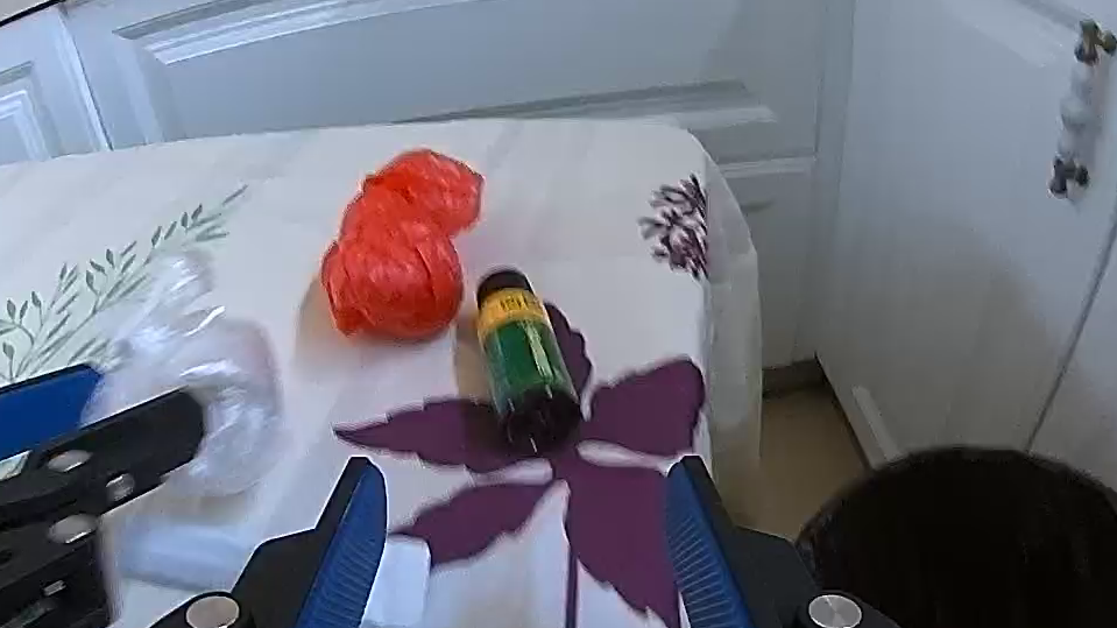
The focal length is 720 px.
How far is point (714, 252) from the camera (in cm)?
40.7
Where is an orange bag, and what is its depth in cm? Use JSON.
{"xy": [391, 268], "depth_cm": 22.3}
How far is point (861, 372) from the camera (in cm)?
78.5
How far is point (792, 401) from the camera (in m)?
0.942
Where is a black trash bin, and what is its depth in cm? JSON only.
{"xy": [974, 547], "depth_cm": 38.9}
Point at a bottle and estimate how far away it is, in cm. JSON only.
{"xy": [534, 394], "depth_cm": 18.8}
